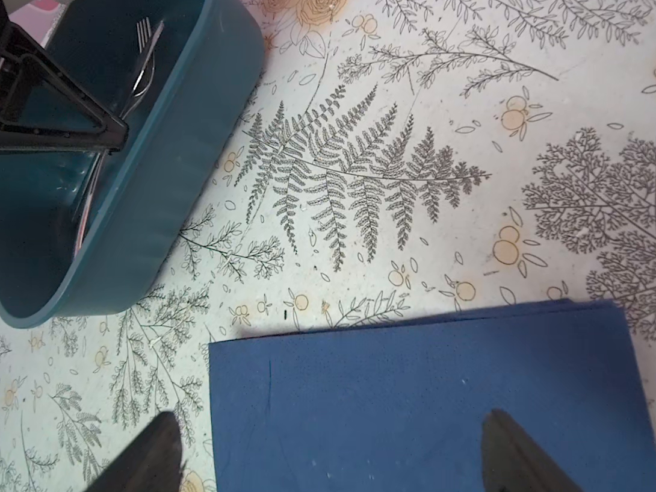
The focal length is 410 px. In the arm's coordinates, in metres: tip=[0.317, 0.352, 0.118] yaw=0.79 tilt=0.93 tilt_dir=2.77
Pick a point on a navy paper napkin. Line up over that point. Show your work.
Navy paper napkin: pixel (416, 417)
Spot straight below the gripper: (432, 403)
Offset right in the image: about -0.008 m
Offset up in the image: about -0.005 m
Image right, in the arm's axes = (cos(yaw), sin(yaw)) = (cos(0.79), sin(0.79)) = (0.704, 0.710)
Image up, in the arm's axes = (-sin(yaw), cos(yaw)) = (-0.710, 0.704)
Move = offset right * image right + offset up * image up = -0.008 * (0.704, 0.710) + (-0.005) * (-0.710, 0.704) = (-0.002, -0.009) m
Target = tip + move = (0.317, 0.352) + (-0.002, -0.009) = (0.315, 0.343) m
Distance to move = sqrt((-0.002)^2 + (-0.009)^2) = 0.009 m
Lined up before the move (within 0.02 m)? 0.009 < 0.02, so yes
